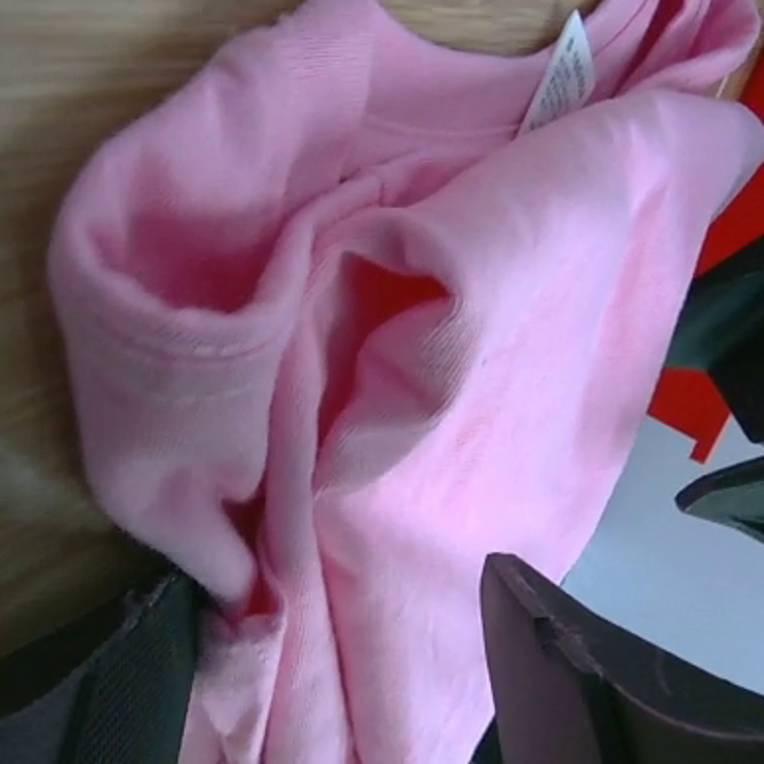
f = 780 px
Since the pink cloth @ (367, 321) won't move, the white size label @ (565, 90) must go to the left in the image to meet it.
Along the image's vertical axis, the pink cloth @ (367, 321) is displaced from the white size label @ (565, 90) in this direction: down.
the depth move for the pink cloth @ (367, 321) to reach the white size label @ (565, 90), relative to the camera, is farther
